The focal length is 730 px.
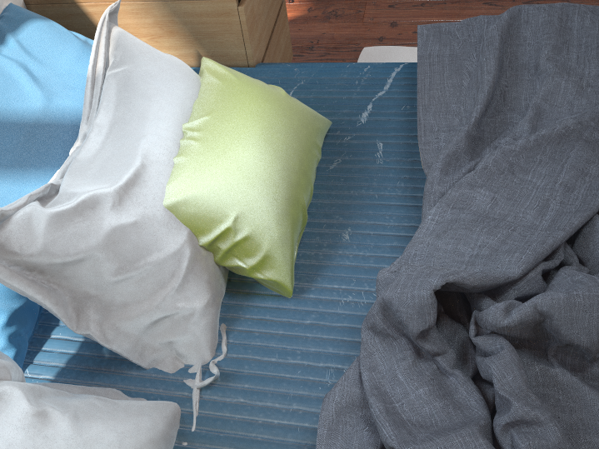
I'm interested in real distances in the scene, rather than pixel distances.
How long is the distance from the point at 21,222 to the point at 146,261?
0.70 feet

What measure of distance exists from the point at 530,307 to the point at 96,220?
0.67 m

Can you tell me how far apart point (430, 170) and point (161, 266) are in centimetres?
51

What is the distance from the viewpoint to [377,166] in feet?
5.08

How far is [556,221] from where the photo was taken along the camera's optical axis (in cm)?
121

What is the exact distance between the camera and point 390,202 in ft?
4.84

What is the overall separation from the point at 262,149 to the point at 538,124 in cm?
52

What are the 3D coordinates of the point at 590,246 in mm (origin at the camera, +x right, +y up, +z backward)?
(452, -31, -1184)

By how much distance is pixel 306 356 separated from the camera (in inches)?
49.6

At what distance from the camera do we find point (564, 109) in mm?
1400

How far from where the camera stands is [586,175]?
50.4 inches

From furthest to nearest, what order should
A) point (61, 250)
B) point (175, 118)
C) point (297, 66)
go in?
point (297, 66) → point (175, 118) → point (61, 250)

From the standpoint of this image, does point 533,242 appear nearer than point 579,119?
Yes

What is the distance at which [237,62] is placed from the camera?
1854 millimetres

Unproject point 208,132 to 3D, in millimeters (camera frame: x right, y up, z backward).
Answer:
(-170, 173, -1349)

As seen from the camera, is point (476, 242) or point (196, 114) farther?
point (196, 114)

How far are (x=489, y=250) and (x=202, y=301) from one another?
0.48 m

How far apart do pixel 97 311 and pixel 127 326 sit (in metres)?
0.06

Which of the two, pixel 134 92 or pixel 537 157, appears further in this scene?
pixel 134 92

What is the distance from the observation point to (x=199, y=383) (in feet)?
4.06

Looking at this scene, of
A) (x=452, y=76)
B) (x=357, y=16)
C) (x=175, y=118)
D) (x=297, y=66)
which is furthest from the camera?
(x=357, y=16)

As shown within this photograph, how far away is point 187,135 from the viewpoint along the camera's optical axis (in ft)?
4.45

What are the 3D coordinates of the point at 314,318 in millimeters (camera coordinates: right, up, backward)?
(25, -161, -1308)
